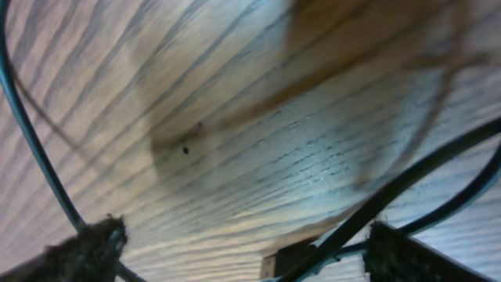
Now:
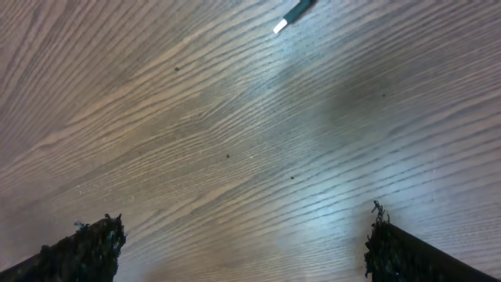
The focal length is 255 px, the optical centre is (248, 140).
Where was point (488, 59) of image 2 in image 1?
out of view
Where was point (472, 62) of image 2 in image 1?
out of view
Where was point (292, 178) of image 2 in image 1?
out of view
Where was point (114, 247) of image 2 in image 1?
on the gripper
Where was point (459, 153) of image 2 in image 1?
out of view
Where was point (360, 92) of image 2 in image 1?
out of view
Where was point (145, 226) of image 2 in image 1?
out of view
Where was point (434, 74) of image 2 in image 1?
out of view
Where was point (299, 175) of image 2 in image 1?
out of view
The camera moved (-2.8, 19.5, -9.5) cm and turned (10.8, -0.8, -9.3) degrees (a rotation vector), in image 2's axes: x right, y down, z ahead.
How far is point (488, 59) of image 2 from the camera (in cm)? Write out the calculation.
Same point in image 1: out of view, so can't triangulate
Depth ~ 19.3 cm
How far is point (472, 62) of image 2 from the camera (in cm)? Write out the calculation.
Same point in image 1: out of view, so can't triangulate
Depth ~ 19.6 cm
